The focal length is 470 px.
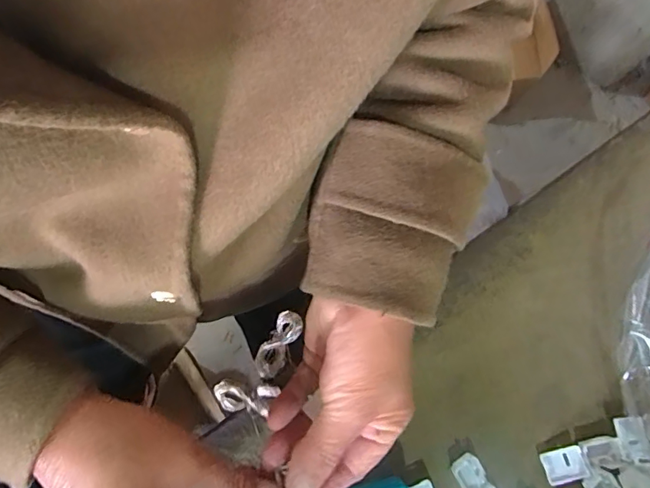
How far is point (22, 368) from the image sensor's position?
230 millimetres

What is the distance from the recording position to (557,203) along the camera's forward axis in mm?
386

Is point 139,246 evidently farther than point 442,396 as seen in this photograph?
No

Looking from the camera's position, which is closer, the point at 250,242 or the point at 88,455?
the point at 88,455

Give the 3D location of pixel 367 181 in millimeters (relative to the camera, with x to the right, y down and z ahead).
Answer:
(23, -36, 258)

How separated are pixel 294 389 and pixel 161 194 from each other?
14.7 centimetres

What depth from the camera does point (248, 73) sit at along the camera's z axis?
7.35 inches

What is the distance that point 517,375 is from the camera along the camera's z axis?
356 mm

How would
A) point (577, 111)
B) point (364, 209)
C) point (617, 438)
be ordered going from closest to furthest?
point (364, 209), point (617, 438), point (577, 111)

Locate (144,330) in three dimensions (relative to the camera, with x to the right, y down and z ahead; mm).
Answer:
(-166, 77, 425)

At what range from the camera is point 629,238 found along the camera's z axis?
1.249ft

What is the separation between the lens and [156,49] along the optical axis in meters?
0.150

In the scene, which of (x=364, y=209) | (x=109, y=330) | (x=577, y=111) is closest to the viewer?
(x=364, y=209)

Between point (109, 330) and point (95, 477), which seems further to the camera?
point (109, 330)

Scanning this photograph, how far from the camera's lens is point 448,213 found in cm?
25.9

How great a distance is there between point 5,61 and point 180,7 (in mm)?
54

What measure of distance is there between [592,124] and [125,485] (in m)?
1.313

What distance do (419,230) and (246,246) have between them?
97 mm

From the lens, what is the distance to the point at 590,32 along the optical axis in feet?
3.785

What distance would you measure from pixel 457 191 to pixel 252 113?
0.426ft

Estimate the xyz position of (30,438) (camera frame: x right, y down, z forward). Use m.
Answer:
(-0.139, 0.090, 0.220)

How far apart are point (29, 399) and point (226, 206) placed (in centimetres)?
13.4

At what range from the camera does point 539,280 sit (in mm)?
375
